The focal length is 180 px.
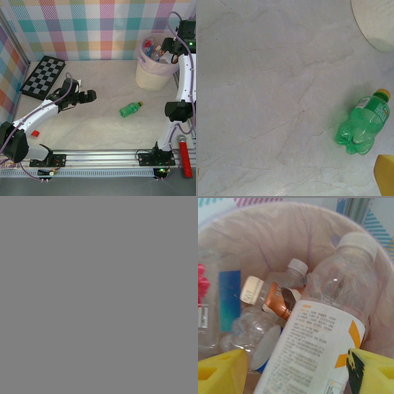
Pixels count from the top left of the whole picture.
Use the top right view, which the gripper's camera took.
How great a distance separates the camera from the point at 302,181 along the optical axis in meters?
0.28

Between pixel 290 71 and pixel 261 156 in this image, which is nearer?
pixel 261 156

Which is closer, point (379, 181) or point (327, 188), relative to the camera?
point (379, 181)

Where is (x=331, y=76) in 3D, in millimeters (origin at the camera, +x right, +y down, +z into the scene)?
(69, -42, 349)

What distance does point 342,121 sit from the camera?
35.0 cm

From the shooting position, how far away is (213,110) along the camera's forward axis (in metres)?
0.21

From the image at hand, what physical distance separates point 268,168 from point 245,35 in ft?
0.64

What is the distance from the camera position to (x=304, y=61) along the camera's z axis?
31.4cm

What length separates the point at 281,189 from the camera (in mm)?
255

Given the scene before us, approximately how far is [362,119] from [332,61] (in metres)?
0.13

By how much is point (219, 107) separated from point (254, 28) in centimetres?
13.0

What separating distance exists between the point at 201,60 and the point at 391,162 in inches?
8.74

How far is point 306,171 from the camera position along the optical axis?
28.4 centimetres

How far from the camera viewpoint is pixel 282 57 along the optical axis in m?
0.29

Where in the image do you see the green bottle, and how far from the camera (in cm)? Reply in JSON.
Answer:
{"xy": [364, 125], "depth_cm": 30.3}

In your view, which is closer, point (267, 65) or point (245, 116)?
point (245, 116)

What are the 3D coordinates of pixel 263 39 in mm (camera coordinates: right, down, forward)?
(-51, -91, 270)

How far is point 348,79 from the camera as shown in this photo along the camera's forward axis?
37.9 centimetres
